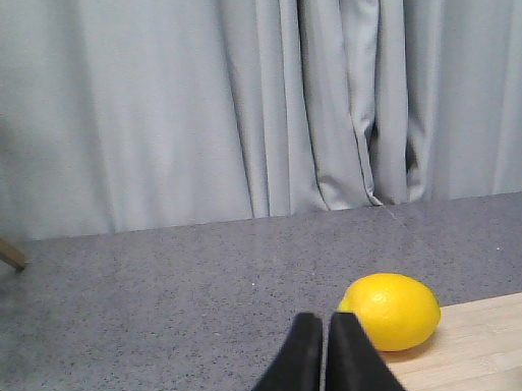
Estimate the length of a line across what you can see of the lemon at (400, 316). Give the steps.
Real size ≈ 7.1 cm
Edges: (362, 278), (424, 340)
Size in pixels = √((424 - 362)² + (340 - 278)²) = 88 px
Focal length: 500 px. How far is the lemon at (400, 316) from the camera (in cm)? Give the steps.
Depth = focal length · real size / size in pixels = 500 · 7.1 / 88 = 40.3 cm
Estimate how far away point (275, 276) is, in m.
0.591
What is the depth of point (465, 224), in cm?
72.4
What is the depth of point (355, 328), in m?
0.104
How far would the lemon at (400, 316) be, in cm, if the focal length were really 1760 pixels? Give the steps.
Depth = focal length · real size / size in pixels = 1760 · 7.1 / 88 = 142.0 cm
